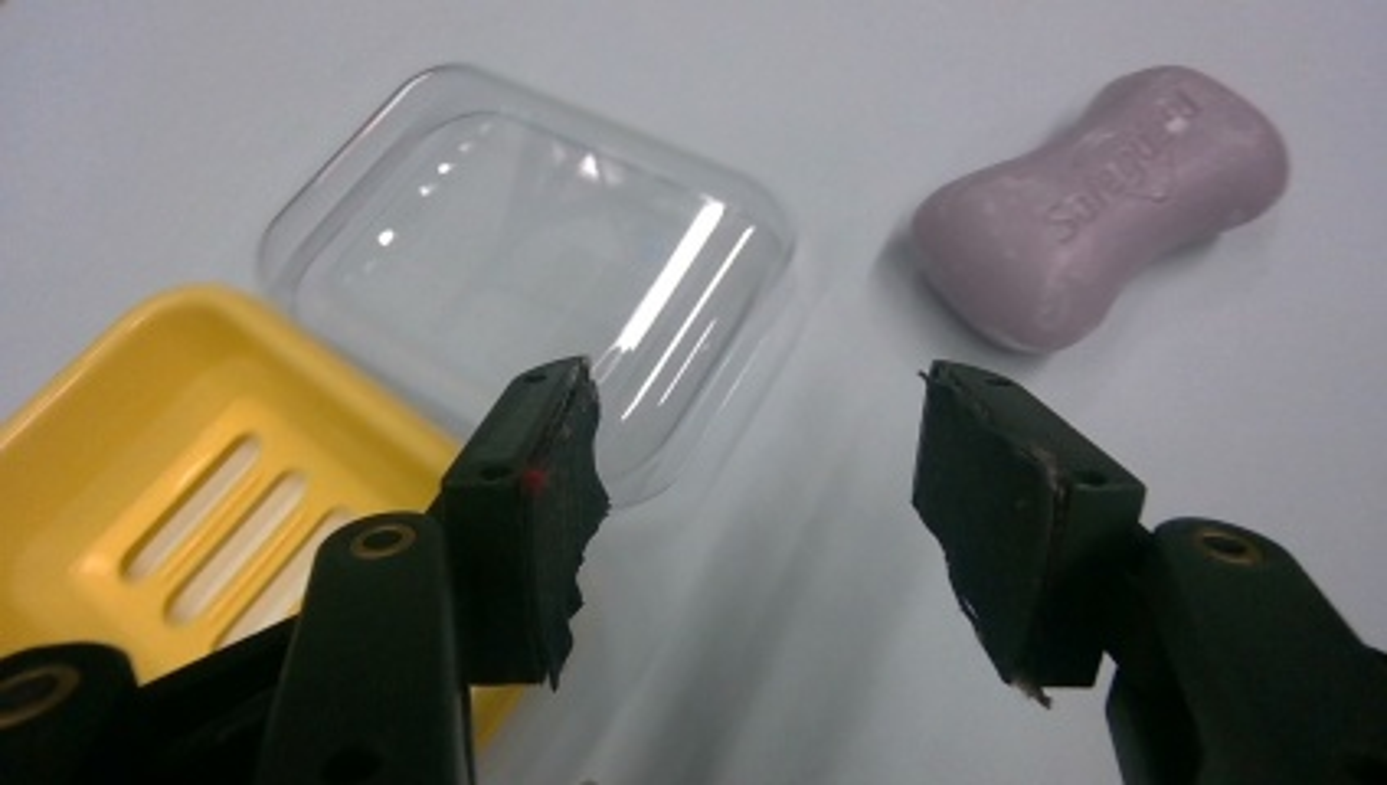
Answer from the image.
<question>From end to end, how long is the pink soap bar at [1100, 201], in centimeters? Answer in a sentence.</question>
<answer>The longest side of the pink soap bar at [1100, 201] is approximately 8.7cm.</answer>
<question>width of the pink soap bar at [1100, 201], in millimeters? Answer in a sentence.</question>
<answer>From the image, the width of the pink soap bar at [1100, 201] is estimated at 39mm.</answer>
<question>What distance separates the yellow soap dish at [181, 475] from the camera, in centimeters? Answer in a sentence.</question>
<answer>The range from the camera to the yellow soap dish at [181, 475] is 17.3cm.</answer>
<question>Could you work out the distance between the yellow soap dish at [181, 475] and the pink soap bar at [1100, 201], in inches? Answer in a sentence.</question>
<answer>A straight line from the yellow soap dish at [181, 475] to the pink soap bar at [1100, 201] would be 9.0in long.</answer>
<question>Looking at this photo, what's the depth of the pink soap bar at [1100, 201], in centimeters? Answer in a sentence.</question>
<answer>The range from the camera to the pink soap bar at [1100, 201] is 16.0cm.</answer>
